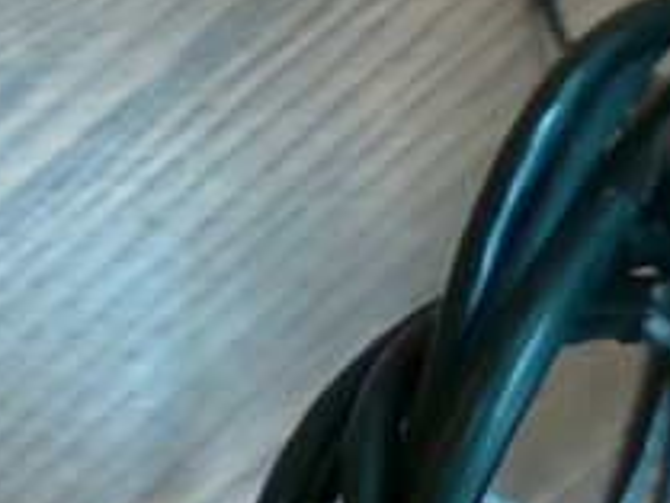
### Let me know the depth of point (328,56).
32.4 centimeters

### Range to point (27,482)?
27.8 centimeters

### Depth estimate for point (306,65), please.
32.1 centimeters

### Tell me the distance from the viewpoint to point (408,273).
31.6 centimeters

### How far away from the viewer does point (591,469) sit?
31.7 centimeters

### Depth estimate for point (363,289), please.
31.1 centimeters

